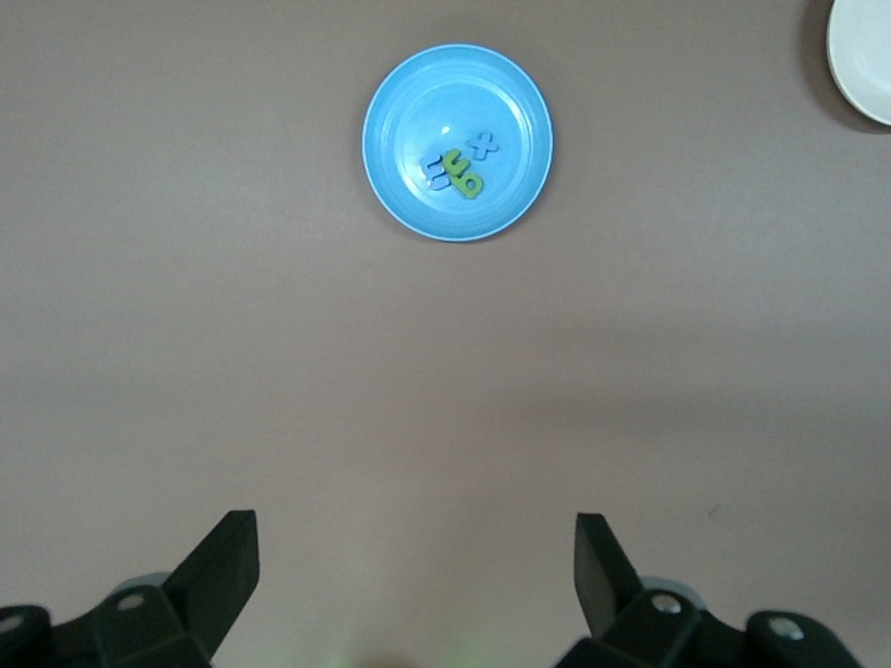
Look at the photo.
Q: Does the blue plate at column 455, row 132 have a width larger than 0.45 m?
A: No.
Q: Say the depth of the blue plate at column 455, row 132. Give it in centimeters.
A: 58.0 cm.
